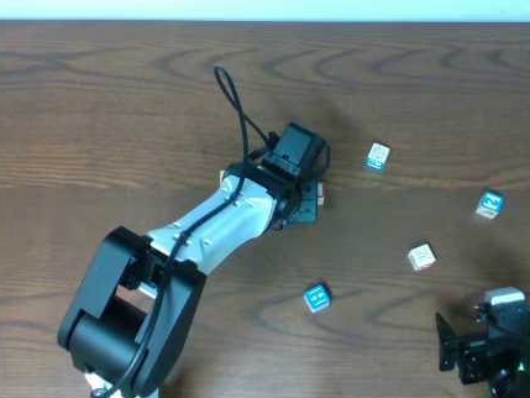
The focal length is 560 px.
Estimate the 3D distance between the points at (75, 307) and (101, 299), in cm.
2.6
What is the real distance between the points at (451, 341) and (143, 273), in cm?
41.4
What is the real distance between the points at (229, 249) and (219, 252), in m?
0.029
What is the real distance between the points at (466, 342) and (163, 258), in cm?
42.1
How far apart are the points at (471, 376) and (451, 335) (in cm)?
6.2
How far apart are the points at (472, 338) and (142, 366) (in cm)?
43.6
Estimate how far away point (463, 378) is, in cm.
74.2
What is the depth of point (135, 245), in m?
0.485
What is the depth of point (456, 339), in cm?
72.8
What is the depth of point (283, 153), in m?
0.713
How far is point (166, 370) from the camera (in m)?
0.515
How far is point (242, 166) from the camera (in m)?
0.658
